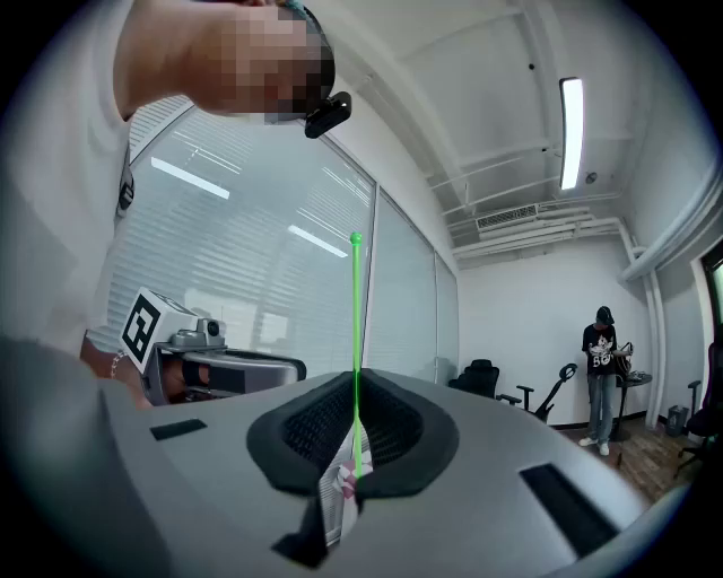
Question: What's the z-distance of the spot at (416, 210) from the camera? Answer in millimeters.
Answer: 1683 mm.

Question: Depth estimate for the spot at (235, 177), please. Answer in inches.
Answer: 19.3 in.

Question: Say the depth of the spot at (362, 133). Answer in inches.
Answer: 47.6 in.

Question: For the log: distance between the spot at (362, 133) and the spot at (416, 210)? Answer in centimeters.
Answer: 92.0 cm.

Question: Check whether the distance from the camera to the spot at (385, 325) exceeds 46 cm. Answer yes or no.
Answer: Yes.

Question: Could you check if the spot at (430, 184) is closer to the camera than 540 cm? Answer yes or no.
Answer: Yes.

